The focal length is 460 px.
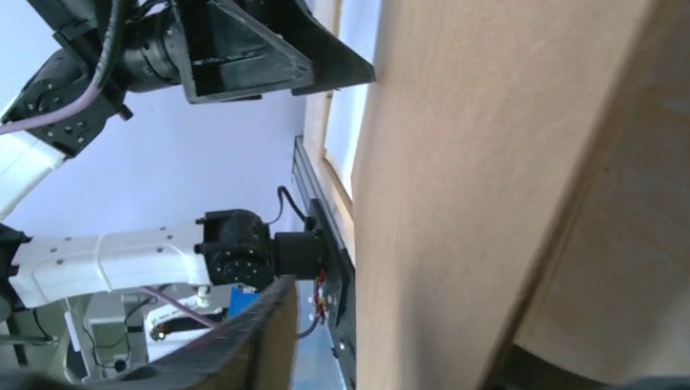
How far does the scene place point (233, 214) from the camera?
1.820ft

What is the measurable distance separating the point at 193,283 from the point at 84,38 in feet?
0.908

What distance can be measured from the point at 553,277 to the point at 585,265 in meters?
0.019

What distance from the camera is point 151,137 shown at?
77.7 centimetres

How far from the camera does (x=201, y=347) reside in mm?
81

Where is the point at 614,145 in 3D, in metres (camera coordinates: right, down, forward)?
(0.098, -0.018, 0.160)

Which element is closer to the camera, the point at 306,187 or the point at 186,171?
the point at 306,187

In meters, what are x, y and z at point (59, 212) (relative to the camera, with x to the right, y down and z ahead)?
(-0.488, 0.031, 0.797)

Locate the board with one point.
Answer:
[447,229]

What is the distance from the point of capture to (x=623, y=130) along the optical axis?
15.6 cm

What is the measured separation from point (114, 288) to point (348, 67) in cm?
36.5

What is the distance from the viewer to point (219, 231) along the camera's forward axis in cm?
53.2

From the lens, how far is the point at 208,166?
0.823 m

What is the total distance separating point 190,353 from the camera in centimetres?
7.9

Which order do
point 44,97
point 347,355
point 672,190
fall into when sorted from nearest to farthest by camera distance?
point 672,190, point 44,97, point 347,355

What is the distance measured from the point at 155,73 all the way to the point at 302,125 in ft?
1.543

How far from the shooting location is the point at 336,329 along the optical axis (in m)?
0.527

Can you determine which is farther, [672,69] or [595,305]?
[595,305]
